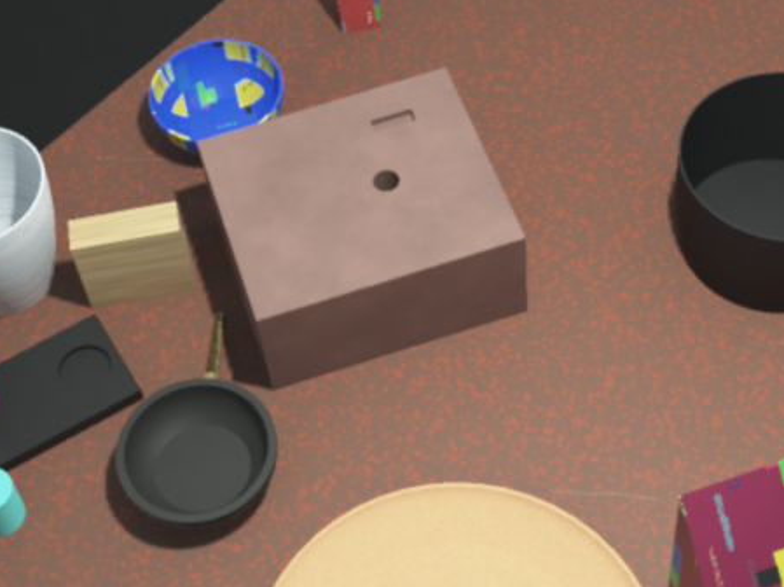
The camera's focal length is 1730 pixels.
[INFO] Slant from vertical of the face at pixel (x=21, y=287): 12°
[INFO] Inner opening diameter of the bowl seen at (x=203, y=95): 9 cm
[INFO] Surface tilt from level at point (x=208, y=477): 0°
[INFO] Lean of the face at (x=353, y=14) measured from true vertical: 0°
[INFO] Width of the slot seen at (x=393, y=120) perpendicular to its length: 1 cm
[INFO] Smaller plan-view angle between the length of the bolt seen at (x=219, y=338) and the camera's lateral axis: 86°
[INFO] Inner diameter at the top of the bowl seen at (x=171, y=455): 9 cm
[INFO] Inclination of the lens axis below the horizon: 56°
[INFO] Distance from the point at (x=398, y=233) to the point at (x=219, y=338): 14 cm
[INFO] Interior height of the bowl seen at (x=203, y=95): 4 cm
